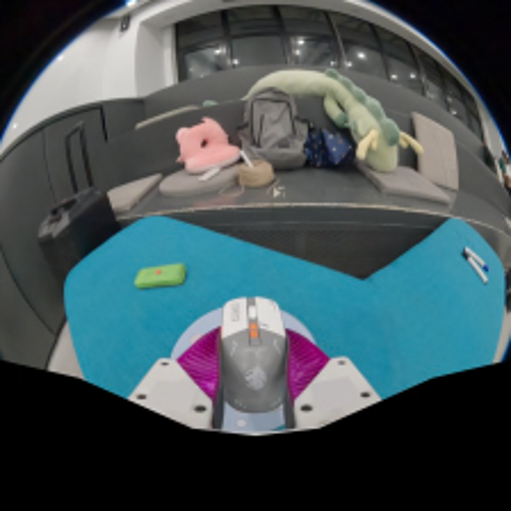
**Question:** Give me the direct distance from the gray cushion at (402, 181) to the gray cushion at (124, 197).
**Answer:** 53.4 inches

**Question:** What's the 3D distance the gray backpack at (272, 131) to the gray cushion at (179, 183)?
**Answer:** 19.7 inches

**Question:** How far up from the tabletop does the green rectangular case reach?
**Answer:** 0.9 inches

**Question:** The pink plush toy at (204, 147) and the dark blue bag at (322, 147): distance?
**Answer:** 24.8 inches

